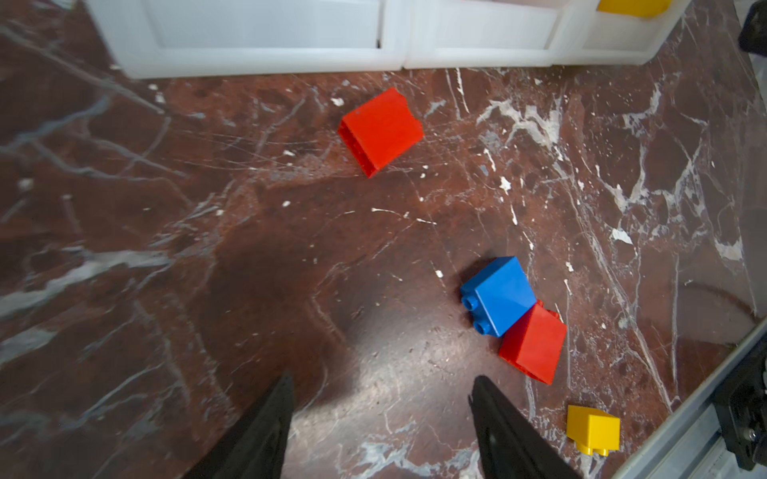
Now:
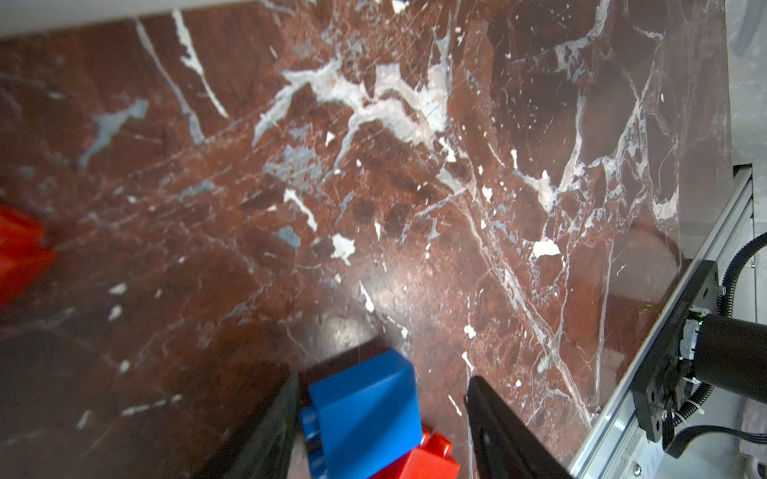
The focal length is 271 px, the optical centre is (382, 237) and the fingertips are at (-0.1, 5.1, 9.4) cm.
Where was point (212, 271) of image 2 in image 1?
[455, 173]
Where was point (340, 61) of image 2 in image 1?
[511, 100]
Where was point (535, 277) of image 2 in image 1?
[614, 252]
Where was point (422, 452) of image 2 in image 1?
[544, 308]
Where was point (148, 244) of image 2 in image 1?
[436, 153]
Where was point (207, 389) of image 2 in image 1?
[445, 226]
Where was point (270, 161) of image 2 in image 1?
[481, 134]
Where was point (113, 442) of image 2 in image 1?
[412, 230]
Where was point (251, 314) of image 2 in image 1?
[465, 199]
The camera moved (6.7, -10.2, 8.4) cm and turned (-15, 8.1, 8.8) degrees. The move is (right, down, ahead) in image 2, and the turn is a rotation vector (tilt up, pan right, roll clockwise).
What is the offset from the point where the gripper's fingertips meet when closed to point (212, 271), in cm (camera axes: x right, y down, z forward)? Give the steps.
In image 1: (455, 173)
Lens distortion: small
Corrected for the turn = (455, 173) rotated by (15, -8.1, -8.8) degrees = (404, 85)
Shift in x = 404 - 212 = 192 px
Pixels from centre = 404 - 382 = 22 px
Depth = (focal length * move right - pixels from centre * move ahead) / shift = (271 * 6.7 - 22 * 8.4) / 192 = (1815.7 - 184.8) / 192 = 1630.9 / 192 = 8.5 cm
Right of the camera = (x - centre x) * depth / focal length = (212 - 382) * 8.5 / 271 = -5.3 cm
Down from the camera = (y - centre y) * depth / focal length = (271 - 237) * 8.5 / 271 = 1.1 cm
Offset = (right, down, depth) - fingertips = (-5.3, 1.1, 8.5) - (-0.1, 5.1, 9.4) = (-5.2, -4.0, -0.9) cm
Between the fingers? no
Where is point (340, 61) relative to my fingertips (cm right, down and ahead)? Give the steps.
In image 1: (511, 100)
Lens distortion: small
Corrected for the turn = (511, 100) rotated by (15, -8.1, -8.8) degrees = (456, -13)
Shift in x = 456 - 340 = 116 px
Pixels from centre = 456 - 382 = 74 px
Depth = (focal length * move right - pixels from centre * move ahead) / shift = (271 * 6.7 - 74 * 8.4) / 116 = (1815.7 - 621.6) / 116 = 1194.1 / 116 = 10.3 cm
Right of the camera ~ -1.6 cm
Down from the camera ~ -6.3 cm
Offset = (right, down, depth) - fingertips = (-1.6, -6.3, 10.3) - (-0.1, 5.1, 9.4) = (-1.5, -11.4, 0.9) cm
Between the fingers? no
